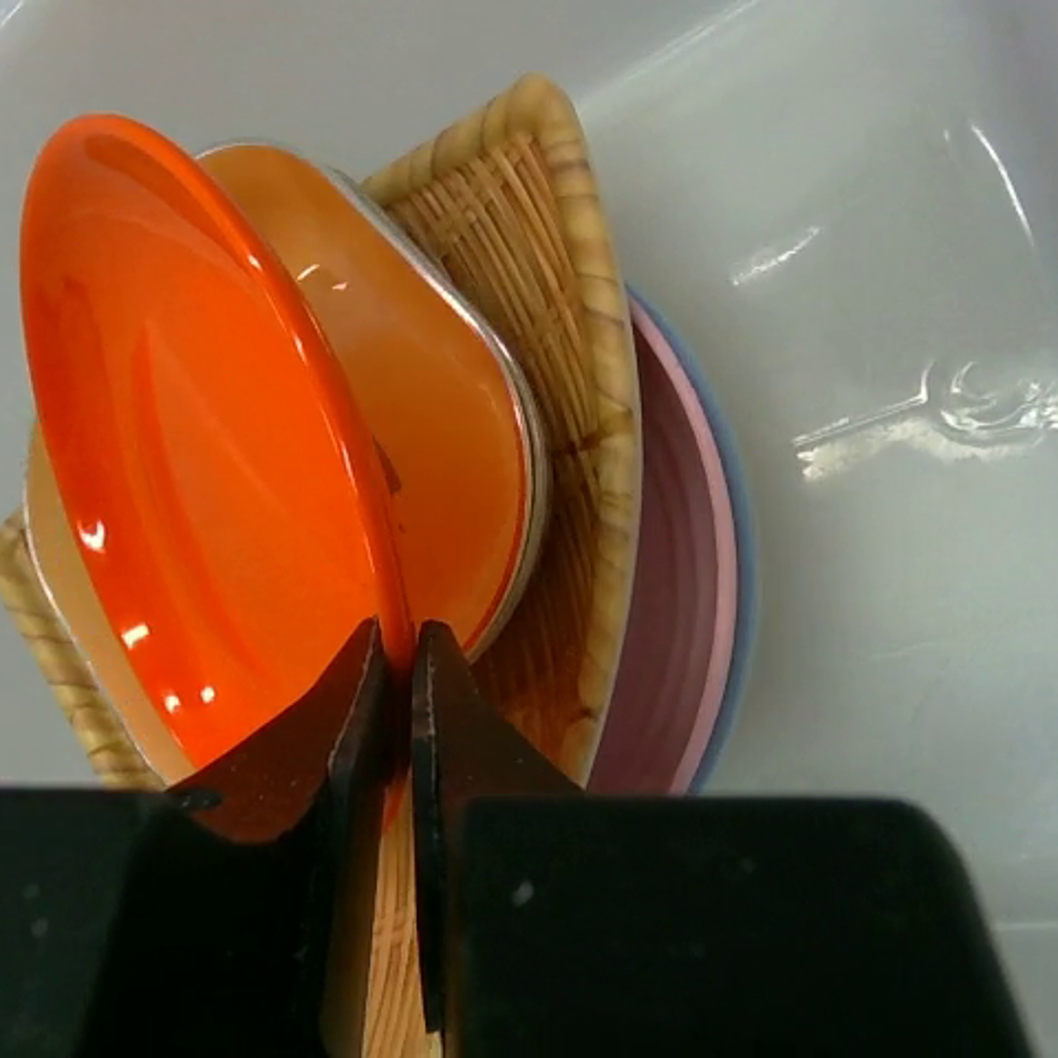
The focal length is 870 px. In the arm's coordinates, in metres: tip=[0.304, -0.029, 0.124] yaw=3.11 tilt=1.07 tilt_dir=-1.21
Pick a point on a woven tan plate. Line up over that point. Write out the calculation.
Woven tan plate: at (565, 287)
Spot straight below the gripper: (534, 629)
Offset right in the image ≈ 0.008 m
Offset up in the image ≈ 0.074 m
Image right, in the arm's axes = (cos(yaw), sin(yaw)) = (cos(3.11), sin(3.11)) = (-1.000, 0.032)
Image up, in the arm's axes = (-sin(yaw), cos(yaw)) = (-0.032, -1.000)
Move = offset right * image right + offset up * image up = 0.008 * (-1.000, 0.032) + 0.074 * (-0.032, -1.000) = (-0.010, -0.074) m
New position = tip + move = (0.304, -0.029) + (-0.010, -0.074) = (0.294, -0.103) m
Distance to move = sqrt((-0.010)^2 + (-0.074)^2) = 0.075 m
Lined up before moving (within 0.02 m)? 0.075 >= 0.02, so no
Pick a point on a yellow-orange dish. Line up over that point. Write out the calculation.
Yellow-orange dish: at (433, 422)
Spot straight below the gripper: (534, 629)
Offset right in the image ≈ -0.004 m
Offset up in the image ≈ 0.041 m
Image right, in the arm's axes = (cos(yaw), sin(yaw)) = (cos(3.11), sin(3.11)) = (-1.000, 0.032)
Image up, in the arm's axes = (-sin(yaw), cos(yaw)) = (-0.032, -1.000)
Move = offset right * image right + offset up * image up = -0.004 * (-1.000, 0.032) + 0.041 * (-0.032, -1.000) = (0.003, -0.041) m
New position = tip + move = (0.304, -0.029) + (0.003, -0.041) = (0.307, -0.070) m
Distance to move = sqrt(0.003^2 + (-0.041)^2) = 0.041 m
Lined up before moving (within 0.02 m)? 0.041 >= 0.02, so no
